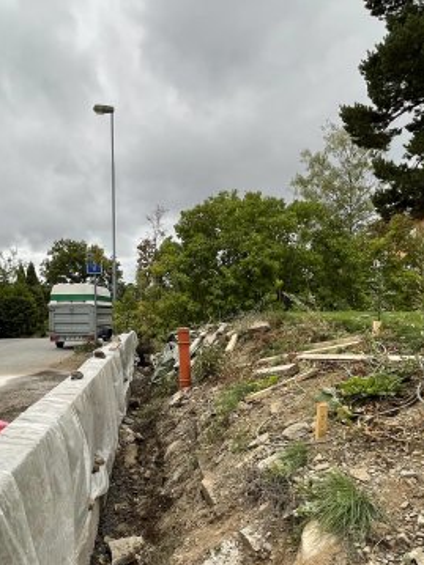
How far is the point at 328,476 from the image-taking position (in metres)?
3.14

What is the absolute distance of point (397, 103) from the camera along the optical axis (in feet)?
53.3

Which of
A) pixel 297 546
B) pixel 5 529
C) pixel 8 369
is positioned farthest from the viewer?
pixel 8 369

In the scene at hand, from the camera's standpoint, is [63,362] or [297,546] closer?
[297,546]

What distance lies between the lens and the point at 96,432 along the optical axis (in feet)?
15.4

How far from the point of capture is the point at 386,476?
10.4ft

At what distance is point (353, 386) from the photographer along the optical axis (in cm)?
429

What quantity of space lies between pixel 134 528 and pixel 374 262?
1065 centimetres

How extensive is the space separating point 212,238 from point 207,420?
19.0 ft

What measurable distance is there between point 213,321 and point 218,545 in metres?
7.43

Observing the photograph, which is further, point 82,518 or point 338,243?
point 338,243

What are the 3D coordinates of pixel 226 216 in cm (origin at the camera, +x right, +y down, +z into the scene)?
(24, -133, 1083)

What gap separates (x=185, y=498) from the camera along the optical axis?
14.3 feet

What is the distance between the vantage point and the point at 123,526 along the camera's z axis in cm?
437

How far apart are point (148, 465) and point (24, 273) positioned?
43924mm

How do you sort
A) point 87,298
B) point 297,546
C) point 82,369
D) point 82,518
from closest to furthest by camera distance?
point 297,546 < point 82,518 < point 82,369 < point 87,298

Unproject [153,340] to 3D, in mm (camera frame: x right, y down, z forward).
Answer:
(-1657, 1677, 13469)

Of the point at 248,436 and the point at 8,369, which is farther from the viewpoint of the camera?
the point at 8,369

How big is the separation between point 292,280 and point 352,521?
8.17 meters

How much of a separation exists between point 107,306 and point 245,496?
16.7 m

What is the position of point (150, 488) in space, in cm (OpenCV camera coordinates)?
(-69, 232, 519)

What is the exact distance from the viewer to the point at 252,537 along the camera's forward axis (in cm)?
304

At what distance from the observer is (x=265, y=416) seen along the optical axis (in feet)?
15.6
